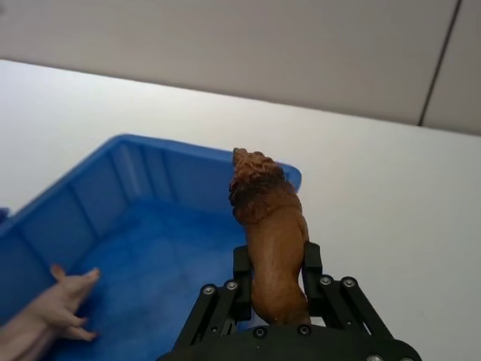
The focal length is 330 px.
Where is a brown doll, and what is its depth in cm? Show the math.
Position in the image: (270, 236)
Opposite edges: (247, 240), (307, 228)
Size in pixels = √((307 - 247)² + (240 - 228)²) = 61 px
Physical size ≈ 3.0 cm
Depth = focal length × physical size / size in pixels = 330 × 3.0 / 61 = 16.2 cm
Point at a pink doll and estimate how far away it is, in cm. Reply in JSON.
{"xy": [42, 319], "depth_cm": 21.5}
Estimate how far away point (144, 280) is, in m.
0.27
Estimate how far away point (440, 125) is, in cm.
45.2
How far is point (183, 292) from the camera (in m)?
0.26
